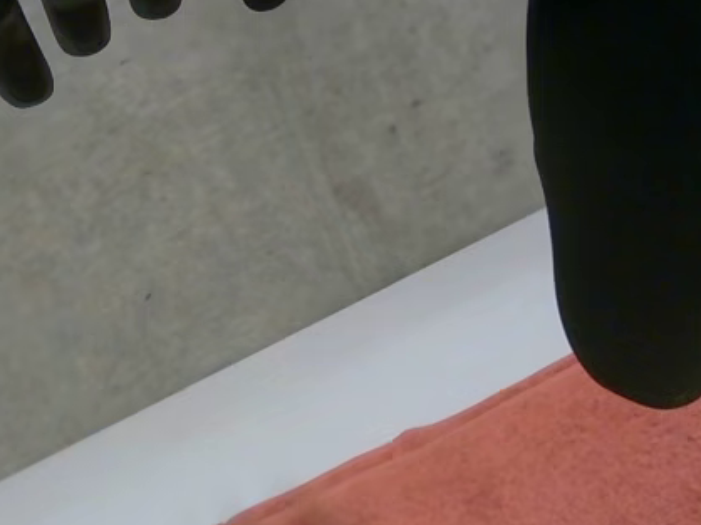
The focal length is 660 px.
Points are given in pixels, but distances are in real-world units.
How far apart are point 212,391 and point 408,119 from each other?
1.159 feet

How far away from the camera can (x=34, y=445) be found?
60.4 cm

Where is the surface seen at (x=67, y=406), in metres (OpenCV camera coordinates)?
(-0.274, 0.140, 0.614)

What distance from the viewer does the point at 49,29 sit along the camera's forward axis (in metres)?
0.585

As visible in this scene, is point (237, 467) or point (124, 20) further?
point (124, 20)

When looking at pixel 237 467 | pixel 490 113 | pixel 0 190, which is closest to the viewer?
pixel 237 467

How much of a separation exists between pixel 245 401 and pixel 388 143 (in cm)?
32.1

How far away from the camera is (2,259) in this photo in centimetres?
58.6

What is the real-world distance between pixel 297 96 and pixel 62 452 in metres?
0.421

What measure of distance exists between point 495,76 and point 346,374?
412 millimetres

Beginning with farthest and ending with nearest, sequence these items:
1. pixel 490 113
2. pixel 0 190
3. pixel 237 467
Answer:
pixel 490 113, pixel 0 190, pixel 237 467

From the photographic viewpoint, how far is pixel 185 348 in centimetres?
65.0

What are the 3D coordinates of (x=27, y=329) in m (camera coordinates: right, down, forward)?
(-0.306, 0.064, 0.597)

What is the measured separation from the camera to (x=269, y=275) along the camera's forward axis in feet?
2.218

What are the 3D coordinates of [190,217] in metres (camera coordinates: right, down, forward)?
(-0.160, -0.045, 0.645)

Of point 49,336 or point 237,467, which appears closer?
point 237,467

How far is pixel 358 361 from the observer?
535mm

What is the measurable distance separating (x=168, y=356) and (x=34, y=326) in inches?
5.16

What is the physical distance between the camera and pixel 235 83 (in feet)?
2.143

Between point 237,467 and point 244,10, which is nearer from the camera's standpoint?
point 237,467

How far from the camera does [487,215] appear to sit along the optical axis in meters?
0.759

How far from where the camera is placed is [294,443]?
433 mm

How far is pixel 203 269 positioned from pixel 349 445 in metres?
0.308
